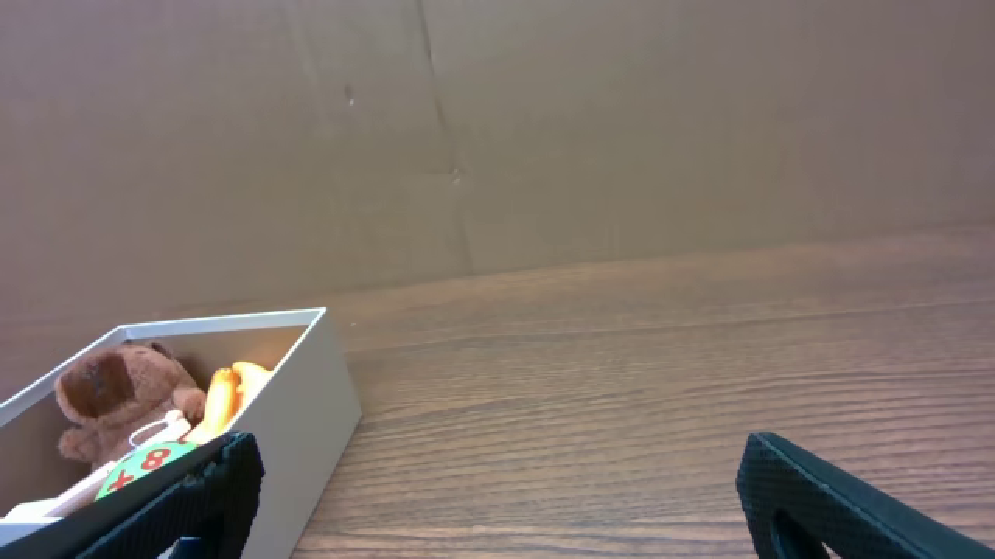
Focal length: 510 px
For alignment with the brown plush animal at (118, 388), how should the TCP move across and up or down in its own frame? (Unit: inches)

The sideways and vertical offset from the gripper's axis to the brown plush animal at (118, 388) is 10.1 inches to the left and 5.5 inches down.

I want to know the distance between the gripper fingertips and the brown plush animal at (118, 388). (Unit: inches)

The fingertips are 14.0 inches from the brown plush animal at (118, 388).

